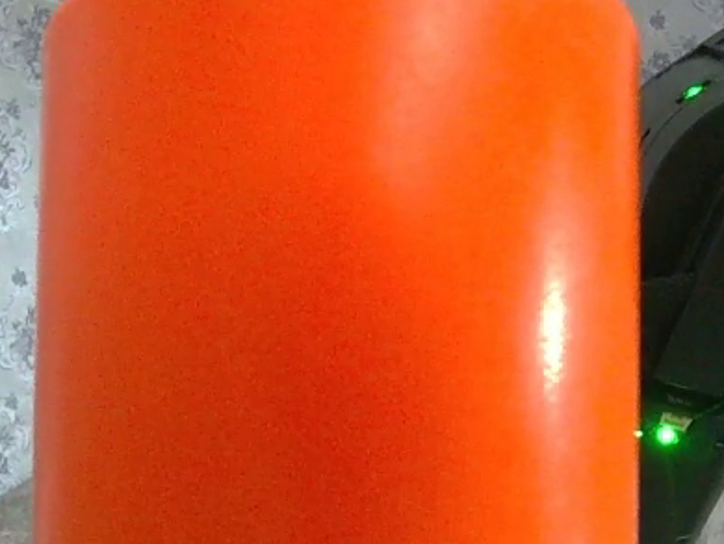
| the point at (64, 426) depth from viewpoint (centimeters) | 5.5 |
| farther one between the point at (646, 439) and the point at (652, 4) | point at (652, 4) |
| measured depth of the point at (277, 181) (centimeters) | 5.0 |
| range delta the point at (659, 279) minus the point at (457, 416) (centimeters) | 11.1 |
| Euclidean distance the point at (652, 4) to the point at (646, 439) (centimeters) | 50.7 |
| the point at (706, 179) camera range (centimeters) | 15.7 |
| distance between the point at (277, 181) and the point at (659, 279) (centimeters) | 13.1 |
